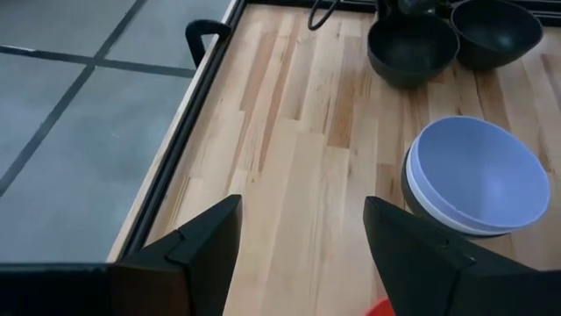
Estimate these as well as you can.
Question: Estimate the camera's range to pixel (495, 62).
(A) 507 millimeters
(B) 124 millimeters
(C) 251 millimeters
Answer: A

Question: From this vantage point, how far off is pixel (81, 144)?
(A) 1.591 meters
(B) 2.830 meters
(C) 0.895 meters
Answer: A

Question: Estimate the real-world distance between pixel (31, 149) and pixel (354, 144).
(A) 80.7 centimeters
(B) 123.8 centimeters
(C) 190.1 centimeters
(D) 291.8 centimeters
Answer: C

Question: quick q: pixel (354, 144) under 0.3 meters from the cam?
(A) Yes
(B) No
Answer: B

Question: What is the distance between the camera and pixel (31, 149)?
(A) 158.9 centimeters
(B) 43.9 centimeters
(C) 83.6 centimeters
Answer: A

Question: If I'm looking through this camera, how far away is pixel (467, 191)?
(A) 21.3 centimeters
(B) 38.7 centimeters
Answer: B

